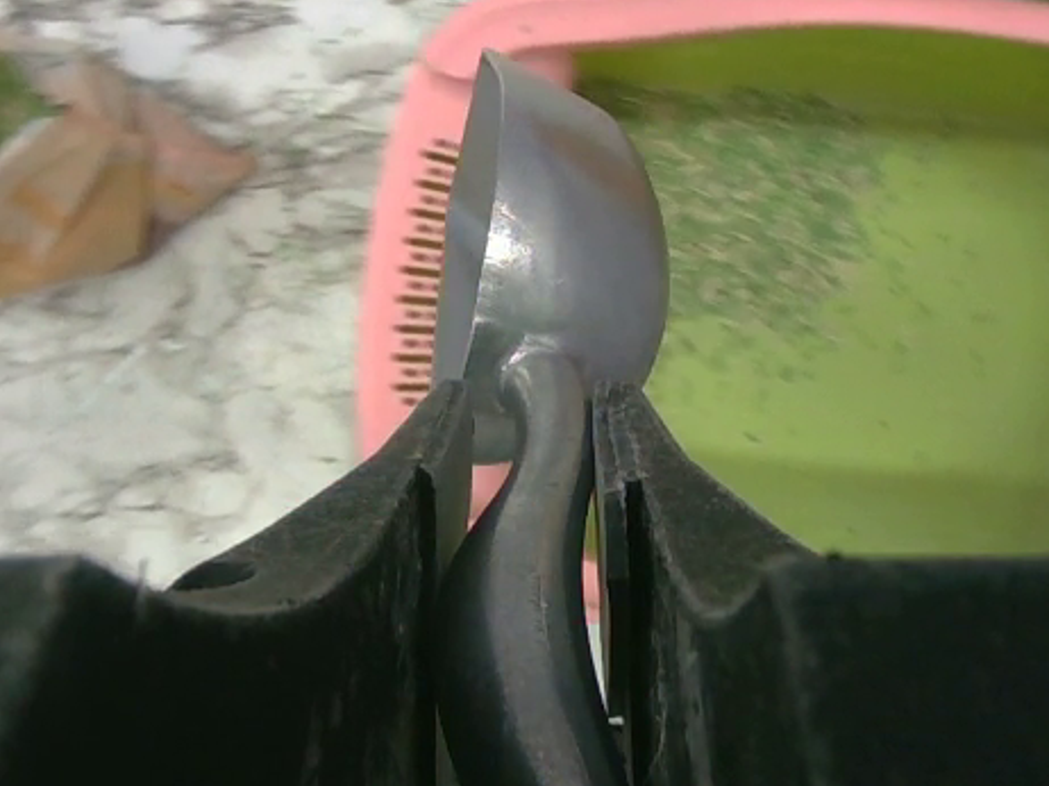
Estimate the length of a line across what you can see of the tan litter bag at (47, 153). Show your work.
True size: about 13.1 cm
Opposite edges: (7, 296), (76, 51)
Apparent size = sqrt((76 - 7)^2 + (296 - 51)^2) = 255 px
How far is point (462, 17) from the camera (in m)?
0.412
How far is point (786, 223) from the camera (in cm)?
45.8
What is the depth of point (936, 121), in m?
0.447
